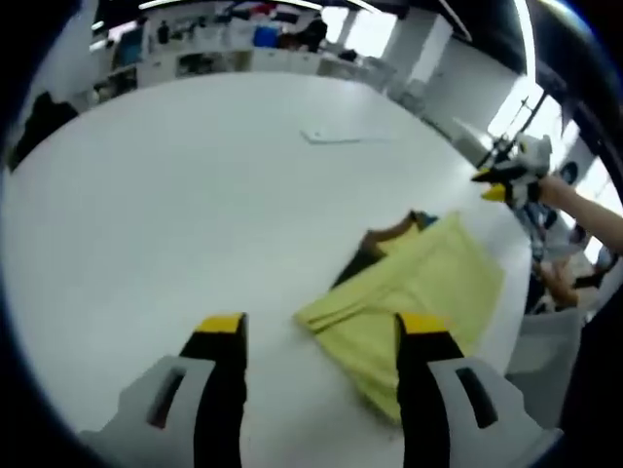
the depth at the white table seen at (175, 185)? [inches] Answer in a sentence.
I'd say 9.2 in.
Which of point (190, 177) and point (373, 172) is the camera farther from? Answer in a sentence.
I'd go with point (373, 172).
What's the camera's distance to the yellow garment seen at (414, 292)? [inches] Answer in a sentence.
I'd estimate 9.1 in.
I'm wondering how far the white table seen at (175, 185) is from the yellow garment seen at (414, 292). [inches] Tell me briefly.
Close to 13.7 in.
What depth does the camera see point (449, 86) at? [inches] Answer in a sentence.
I'd say 119.3 in.
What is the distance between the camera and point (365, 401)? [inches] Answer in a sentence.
Its depth is about 5.8 in.
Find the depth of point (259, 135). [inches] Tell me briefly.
Approximately 13.9 in.
